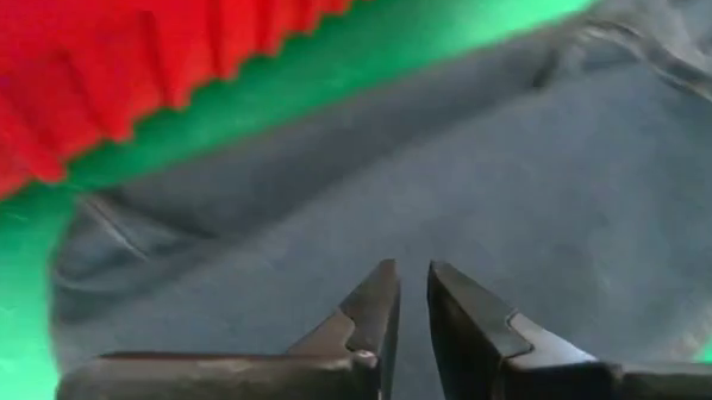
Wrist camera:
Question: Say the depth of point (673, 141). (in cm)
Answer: 25.9 cm

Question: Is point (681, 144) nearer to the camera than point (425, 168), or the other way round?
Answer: Point (425, 168)

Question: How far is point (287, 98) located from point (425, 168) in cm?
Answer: 9.3 cm

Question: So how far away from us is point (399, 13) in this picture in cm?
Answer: 29.5 cm

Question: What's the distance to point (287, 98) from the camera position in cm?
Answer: 23.5 cm

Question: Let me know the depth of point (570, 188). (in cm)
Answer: 23.2 cm

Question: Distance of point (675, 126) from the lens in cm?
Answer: 26.4 cm

